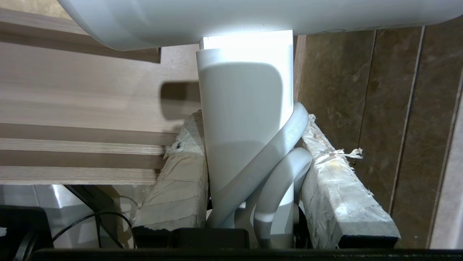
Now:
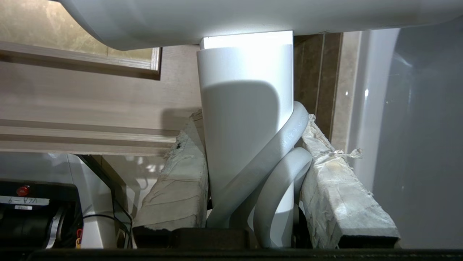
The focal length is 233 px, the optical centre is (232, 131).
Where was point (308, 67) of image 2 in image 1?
[388, 43]
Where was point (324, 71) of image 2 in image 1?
[429, 46]
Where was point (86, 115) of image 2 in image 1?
[56, 111]
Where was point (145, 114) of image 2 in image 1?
[141, 111]
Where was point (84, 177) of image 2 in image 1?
[55, 197]
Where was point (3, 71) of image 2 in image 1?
out of view
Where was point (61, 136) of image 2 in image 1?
[4, 146]
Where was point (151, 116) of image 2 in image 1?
[149, 114]
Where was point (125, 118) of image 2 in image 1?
[112, 117]
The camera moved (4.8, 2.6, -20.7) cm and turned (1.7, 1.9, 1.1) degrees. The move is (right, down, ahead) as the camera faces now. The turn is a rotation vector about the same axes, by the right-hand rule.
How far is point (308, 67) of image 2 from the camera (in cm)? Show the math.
In image 1: (388, 43)
Lens distortion: small
Without the rotation = (388, 43) rotated by (-1.7, -1.9, -1.1) degrees = (374, 50)
Parallax in x = 374 - 308 = 66 px
Pixels from centre = 374 - 232 = 142 px
Depth = (focal length × move right - pixels from centre × move ahead) / parallax = (233 × 4.8 - 142 × (-20.7)) / 66 = (1118.4 - (-2939.4)) / 66 = 4057.8 / 66 = 61.5 cm
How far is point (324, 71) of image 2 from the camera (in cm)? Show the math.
In image 1: (429, 46)
Lens distortion: small
Without the rotation = (429, 46) rotated by (-1.7, -1.9, -1.1) degrees = (413, 52)
Parallax in x = 413 - 324 = 89 px
Pixels from centre = 413 - 232 = 181 px
Depth = (focal length × move right - pixels from centre × move ahead) / parallax = (233 × 4.8 - 181 × (-20.7)) / 89 = (1118.4 - (-3746.7)) / 89 = 4865.1 / 89 = 54.7 cm
